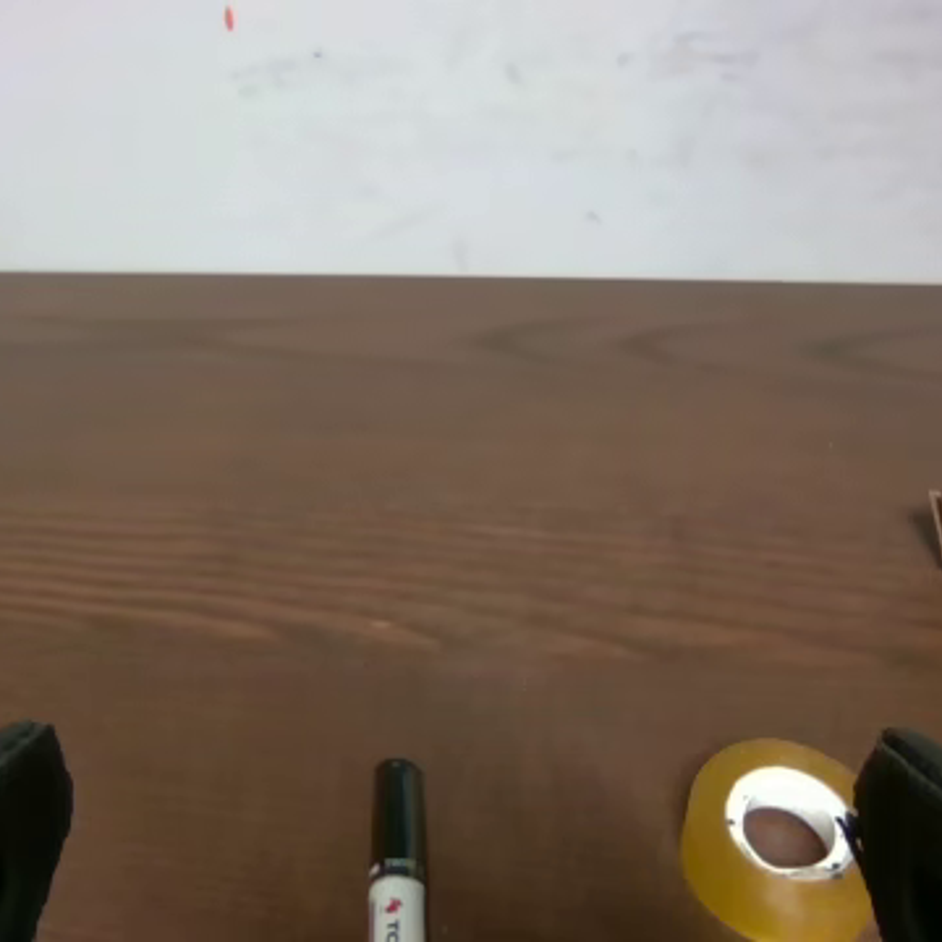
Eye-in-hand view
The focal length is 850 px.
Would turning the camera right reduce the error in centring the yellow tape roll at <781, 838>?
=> yes
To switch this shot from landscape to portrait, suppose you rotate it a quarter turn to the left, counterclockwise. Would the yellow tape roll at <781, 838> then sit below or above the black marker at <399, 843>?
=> above
